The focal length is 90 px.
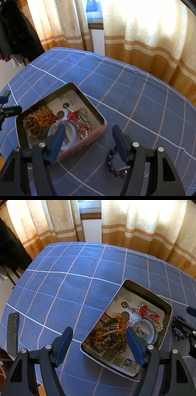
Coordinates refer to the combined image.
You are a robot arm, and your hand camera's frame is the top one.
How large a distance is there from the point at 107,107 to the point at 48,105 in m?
0.167

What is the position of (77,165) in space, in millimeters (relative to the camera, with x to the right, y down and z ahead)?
(-40, 142, 154)

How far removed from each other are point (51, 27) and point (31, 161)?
1074 mm

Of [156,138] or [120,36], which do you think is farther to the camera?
[120,36]

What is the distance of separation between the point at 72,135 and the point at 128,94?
184 mm

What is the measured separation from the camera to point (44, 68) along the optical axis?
36.5cm

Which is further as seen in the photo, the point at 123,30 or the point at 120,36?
the point at 120,36

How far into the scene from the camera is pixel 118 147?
0.283 feet

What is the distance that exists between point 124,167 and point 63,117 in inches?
7.39

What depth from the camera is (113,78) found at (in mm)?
294

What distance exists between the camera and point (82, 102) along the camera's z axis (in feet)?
0.800

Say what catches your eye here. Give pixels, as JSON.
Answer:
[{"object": "dark bead bracelet", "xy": [111, 164]}]

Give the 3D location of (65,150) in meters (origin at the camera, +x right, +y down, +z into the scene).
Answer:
(-0.055, 0.092, 0.134)

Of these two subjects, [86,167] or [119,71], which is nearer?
[86,167]

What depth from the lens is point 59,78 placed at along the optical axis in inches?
12.23

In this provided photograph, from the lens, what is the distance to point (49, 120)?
0.613 ft

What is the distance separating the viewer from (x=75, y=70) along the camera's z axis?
33.1 centimetres

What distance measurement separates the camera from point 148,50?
1.519ft
